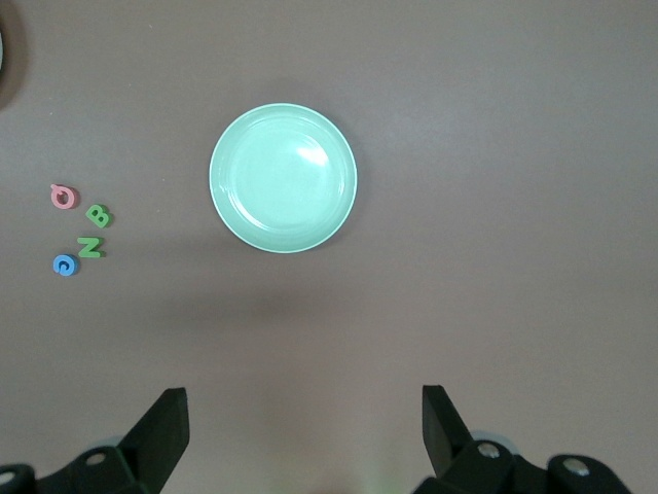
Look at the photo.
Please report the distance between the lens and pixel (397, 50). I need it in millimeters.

Roughly 526 millimeters.

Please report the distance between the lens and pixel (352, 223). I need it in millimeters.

Roughly 567 millimeters.

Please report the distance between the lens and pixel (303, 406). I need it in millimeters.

Roughly 615 millimeters.

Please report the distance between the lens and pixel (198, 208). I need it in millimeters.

Roughly 566 millimeters.

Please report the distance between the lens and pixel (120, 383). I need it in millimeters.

Roughly 614 millimeters.

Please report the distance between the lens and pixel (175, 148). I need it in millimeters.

Roughly 552 millimeters.

